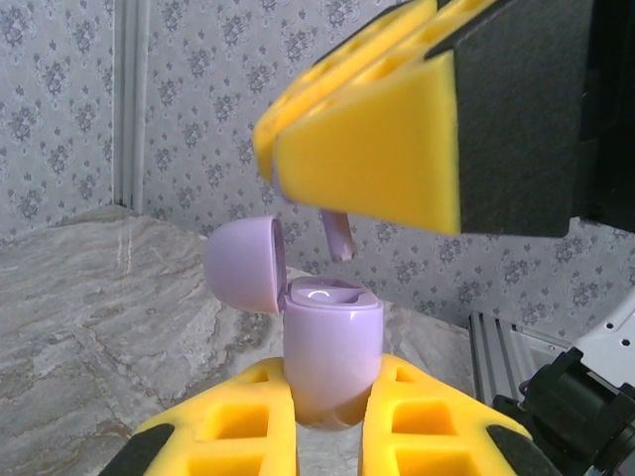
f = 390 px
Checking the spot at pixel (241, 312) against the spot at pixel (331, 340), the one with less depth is the spot at pixel (331, 340).
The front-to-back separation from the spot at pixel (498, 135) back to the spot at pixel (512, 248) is 56.3 cm.
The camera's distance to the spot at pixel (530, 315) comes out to 65.7 cm.
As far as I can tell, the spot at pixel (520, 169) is 6.6 cm from the camera.
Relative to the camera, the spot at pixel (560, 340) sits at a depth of 65.5 cm.
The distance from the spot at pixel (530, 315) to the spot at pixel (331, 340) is 69.8 cm.
